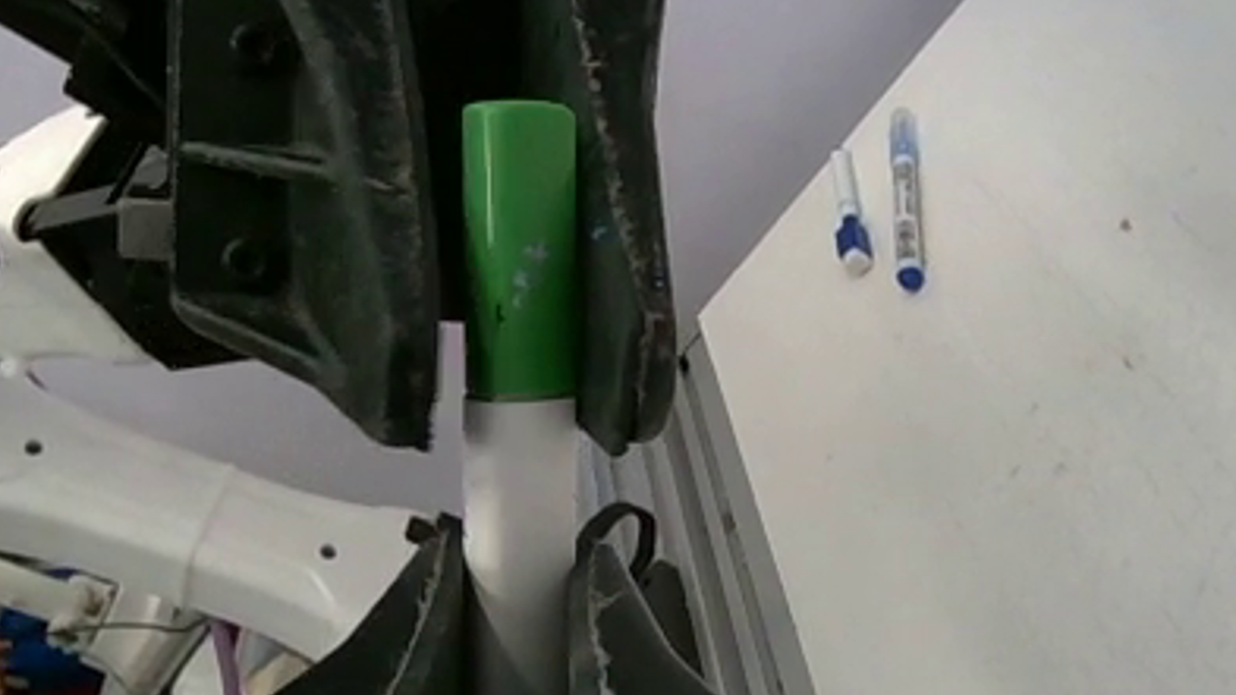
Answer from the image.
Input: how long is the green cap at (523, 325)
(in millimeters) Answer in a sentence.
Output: The object referred to as the green cap at (523, 325) is roughly 30 mm long.
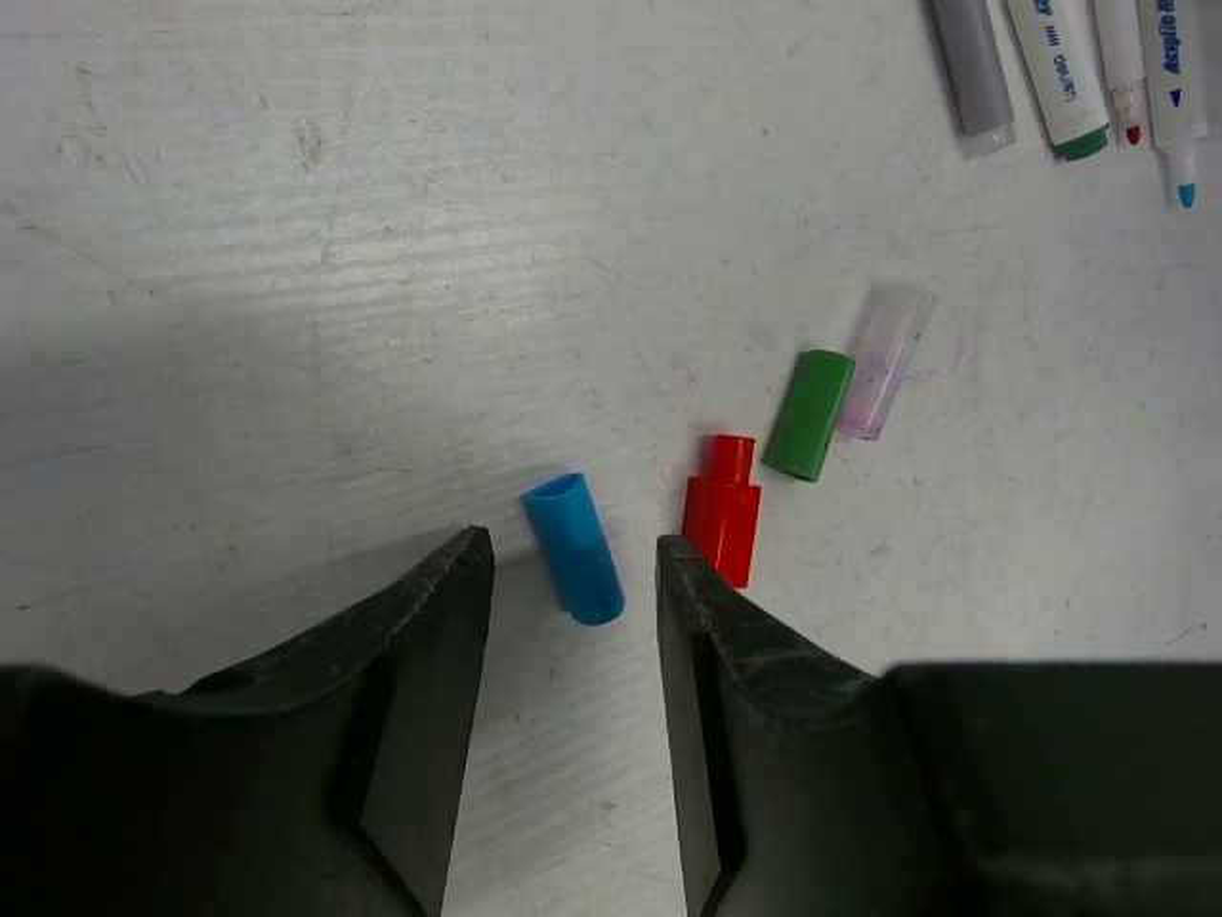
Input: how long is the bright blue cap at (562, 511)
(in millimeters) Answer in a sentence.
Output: The object referred to as the bright blue cap at (562, 511) is roughly 31 mm long.
